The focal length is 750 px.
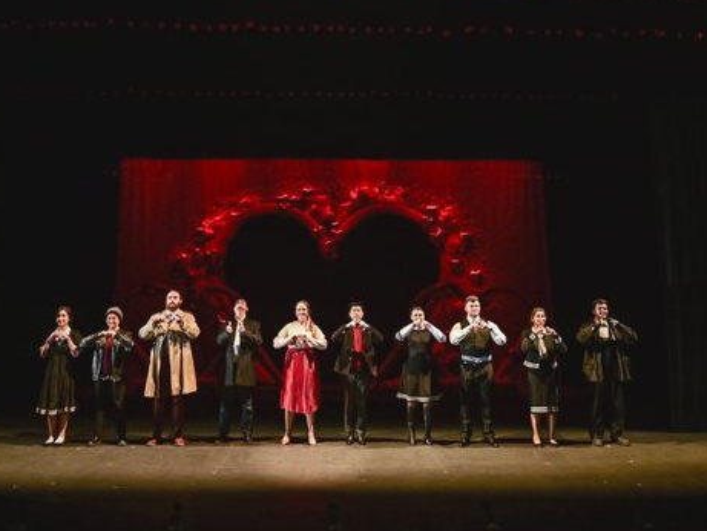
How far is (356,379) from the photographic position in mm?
7097

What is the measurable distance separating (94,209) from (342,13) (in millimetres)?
4537

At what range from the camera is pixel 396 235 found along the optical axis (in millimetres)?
9766

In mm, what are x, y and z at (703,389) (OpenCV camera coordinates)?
(3563, 1258, 7656)

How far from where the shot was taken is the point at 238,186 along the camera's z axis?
31.1 ft

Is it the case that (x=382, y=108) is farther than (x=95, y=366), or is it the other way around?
(x=382, y=108)

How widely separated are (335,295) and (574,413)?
325 cm

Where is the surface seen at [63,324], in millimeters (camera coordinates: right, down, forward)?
(-2673, 544, 6909)

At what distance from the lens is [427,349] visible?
23.2ft

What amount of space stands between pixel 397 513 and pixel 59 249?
6604 millimetres

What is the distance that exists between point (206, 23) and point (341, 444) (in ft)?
13.0

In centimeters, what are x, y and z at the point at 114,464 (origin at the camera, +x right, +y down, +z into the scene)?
(-186, 155, 582)

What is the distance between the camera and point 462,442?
22.6 ft

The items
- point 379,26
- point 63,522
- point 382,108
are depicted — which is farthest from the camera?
point 382,108

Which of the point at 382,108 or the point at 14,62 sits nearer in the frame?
the point at 14,62

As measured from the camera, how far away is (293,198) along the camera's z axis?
9.48 m

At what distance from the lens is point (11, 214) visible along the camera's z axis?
8.97 metres

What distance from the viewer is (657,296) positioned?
8996 millimetres

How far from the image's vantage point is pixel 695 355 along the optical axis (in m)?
7.71

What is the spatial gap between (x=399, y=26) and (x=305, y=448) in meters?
3.83

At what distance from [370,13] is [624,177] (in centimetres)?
414

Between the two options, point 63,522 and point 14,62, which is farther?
point 14,62

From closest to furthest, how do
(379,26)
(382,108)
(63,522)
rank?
(63,522), (379,26), (382,108)
